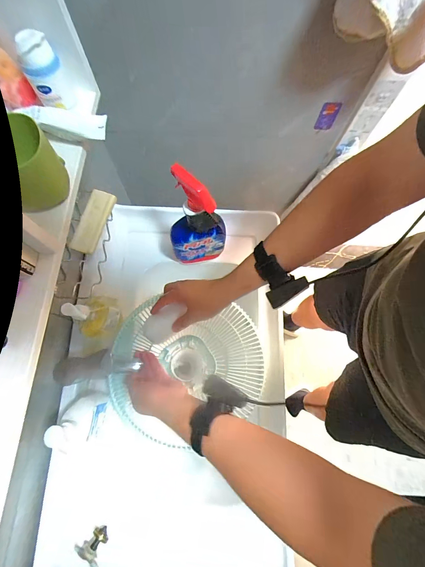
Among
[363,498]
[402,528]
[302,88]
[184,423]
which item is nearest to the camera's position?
[402,528]

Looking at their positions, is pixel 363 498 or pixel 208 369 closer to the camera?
pixel 363 498

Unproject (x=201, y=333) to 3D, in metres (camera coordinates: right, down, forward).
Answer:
(-0.025, 0.109, 0.602)

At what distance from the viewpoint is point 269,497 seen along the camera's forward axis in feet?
1.000

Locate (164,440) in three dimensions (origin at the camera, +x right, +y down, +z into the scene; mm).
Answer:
(-104, 341, 593)

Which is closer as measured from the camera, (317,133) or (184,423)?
(184,423)

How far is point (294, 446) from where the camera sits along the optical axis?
0.355 m

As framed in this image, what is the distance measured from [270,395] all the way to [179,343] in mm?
217

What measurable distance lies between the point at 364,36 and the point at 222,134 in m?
0.350

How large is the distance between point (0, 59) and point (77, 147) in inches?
5.26

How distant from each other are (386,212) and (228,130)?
19.28 inches

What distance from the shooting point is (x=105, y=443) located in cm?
63.9

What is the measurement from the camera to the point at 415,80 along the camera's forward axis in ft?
1.742

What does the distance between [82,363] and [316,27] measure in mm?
740

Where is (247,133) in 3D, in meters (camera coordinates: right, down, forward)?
(0.090, -0.387, 0.706)

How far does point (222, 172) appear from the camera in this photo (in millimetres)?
865

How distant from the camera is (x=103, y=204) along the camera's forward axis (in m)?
0.586

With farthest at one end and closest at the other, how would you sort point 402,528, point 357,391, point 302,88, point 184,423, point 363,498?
point 357,391 > point 302,88 > point 184,423 > point 363,498 > point 402,528

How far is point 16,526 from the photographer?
470mm

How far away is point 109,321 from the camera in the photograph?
2.001 ft

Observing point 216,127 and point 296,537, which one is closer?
point 296,537

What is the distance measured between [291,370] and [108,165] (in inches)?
50.83

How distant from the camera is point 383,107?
0.583 meters
